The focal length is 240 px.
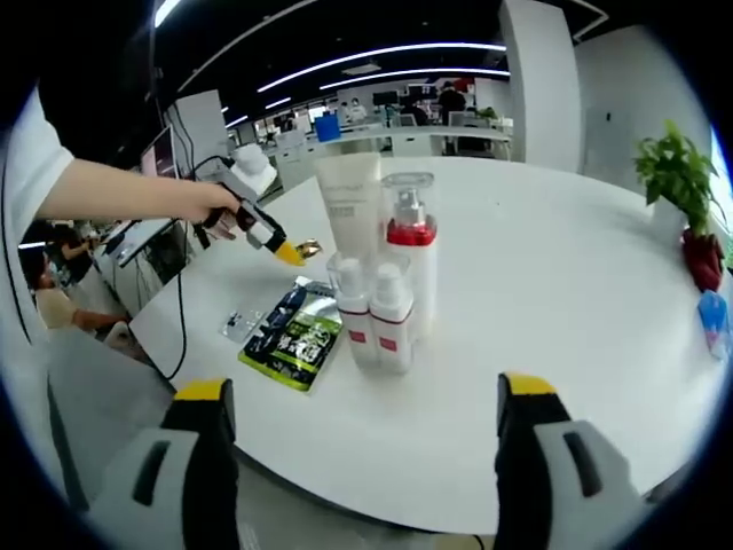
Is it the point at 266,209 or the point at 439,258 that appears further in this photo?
the point at 266,209

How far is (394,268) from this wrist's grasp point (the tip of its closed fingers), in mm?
69

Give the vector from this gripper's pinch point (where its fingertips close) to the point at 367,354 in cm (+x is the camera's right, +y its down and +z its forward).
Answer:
(-0.9, 2.0, 8.7)

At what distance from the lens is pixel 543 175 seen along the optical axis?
2.224 ft

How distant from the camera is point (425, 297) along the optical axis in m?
0.208

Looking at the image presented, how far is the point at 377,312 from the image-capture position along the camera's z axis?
0.173 m

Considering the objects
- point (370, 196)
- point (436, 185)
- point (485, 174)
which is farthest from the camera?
point (485, 174)

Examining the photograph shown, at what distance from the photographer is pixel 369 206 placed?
0.609 ft

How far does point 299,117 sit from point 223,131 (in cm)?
187.8

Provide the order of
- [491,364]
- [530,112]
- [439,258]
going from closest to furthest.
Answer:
[491,364] < [439,258] < [530,112]

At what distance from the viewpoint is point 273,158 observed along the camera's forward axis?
3.241 meters

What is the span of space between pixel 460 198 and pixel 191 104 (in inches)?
193.77

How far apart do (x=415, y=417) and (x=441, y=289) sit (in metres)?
0.173

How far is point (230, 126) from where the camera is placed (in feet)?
13.966

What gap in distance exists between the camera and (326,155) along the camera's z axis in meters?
2.481

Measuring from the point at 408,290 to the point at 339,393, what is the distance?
0.124 m

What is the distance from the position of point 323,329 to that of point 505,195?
1.858 ft

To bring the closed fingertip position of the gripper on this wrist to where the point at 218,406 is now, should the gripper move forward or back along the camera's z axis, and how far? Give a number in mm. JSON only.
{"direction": "back", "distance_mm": 57}

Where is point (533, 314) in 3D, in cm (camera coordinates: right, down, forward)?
(20.5, 5.0, 23.8)

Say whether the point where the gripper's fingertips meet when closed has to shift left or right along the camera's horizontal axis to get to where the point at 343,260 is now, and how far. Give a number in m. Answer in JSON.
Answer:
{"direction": "left", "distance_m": 0.027}

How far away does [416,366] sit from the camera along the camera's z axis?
22.3cm

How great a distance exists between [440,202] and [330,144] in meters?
2.455

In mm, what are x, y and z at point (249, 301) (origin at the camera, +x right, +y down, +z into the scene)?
(-182, 45, 347)

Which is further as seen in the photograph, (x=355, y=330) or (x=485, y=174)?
(x=485, y=174)

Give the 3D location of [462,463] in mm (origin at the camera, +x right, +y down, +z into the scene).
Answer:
(78, 152, 135)

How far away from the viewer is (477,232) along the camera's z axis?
40.5 cm

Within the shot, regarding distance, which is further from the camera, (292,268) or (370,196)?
(292,268)
